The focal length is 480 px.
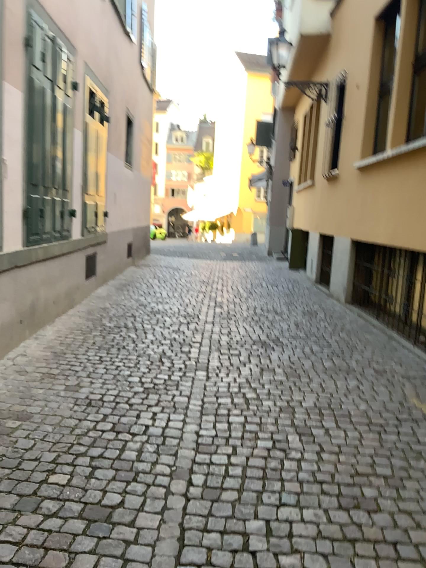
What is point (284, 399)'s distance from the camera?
11.3ft

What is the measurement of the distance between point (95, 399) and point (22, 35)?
289 cm

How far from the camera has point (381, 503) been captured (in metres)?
2.22

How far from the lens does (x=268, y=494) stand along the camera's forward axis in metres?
2.25

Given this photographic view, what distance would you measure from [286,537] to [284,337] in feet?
9.99

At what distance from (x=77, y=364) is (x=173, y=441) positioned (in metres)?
1.44

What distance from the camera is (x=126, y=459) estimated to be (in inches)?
98.3

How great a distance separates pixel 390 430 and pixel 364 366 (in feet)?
4.51

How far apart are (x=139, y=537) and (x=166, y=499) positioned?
0.95 feet

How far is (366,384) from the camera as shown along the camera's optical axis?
3.91 m

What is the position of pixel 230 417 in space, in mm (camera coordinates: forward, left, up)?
(3113, -122, -912)

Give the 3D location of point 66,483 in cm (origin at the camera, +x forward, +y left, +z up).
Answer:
(224, 69, -97)

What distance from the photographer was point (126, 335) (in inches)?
185

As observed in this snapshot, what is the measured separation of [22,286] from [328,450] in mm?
2807

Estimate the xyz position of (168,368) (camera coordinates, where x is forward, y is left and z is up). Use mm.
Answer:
(3959, 362, -754)

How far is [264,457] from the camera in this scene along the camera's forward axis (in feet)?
8.55

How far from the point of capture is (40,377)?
3.51 m

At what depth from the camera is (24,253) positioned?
403 cm
